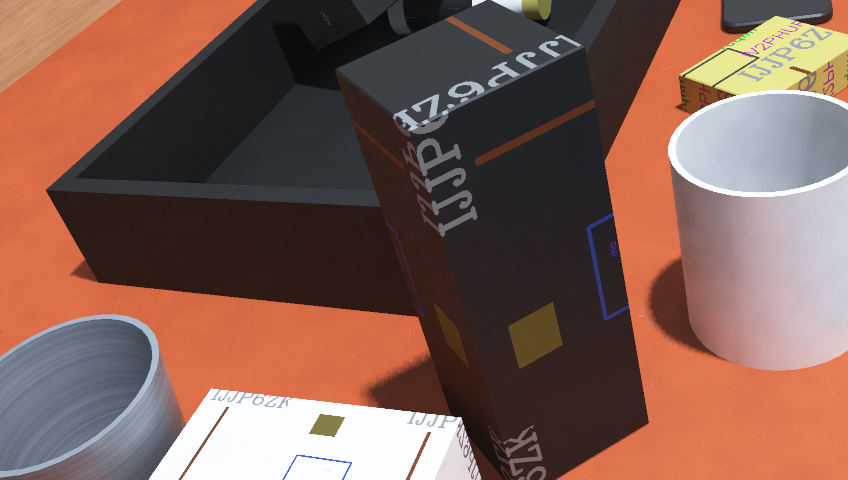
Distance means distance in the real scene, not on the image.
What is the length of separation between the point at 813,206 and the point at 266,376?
29.0 cm

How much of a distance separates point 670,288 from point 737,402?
8.5 centimetres

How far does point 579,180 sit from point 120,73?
26.87 inches

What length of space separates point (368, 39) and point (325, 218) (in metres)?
0.363

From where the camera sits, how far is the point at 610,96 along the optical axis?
616mm

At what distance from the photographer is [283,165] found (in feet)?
2.314

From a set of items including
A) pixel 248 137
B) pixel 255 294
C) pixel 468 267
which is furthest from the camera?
pixel 248 137

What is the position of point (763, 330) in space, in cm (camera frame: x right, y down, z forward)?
(14.9, 4.0, 43.4)

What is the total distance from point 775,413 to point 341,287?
0.238 m

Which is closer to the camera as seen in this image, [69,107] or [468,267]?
[468,267]

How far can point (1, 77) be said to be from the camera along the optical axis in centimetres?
97.0

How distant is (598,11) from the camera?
2.004ft

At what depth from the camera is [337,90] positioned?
0.780m

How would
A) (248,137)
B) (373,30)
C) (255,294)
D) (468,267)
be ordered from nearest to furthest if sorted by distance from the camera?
(468,267) < (255,294) < (248,137) < (373,30)

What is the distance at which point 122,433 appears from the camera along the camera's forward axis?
0.381 meters

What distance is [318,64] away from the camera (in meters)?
0.829

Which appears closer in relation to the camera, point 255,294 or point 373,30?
point 255,294

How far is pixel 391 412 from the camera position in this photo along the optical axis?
0.379 m

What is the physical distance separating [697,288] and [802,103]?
0.313ft

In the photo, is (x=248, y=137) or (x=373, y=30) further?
(x=373, y=30)

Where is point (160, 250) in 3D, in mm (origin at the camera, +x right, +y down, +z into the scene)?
(-159, 6, 597)

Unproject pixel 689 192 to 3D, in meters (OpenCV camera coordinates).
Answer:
(0.112, -0.020, 0.416)

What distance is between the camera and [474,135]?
328 millimetres
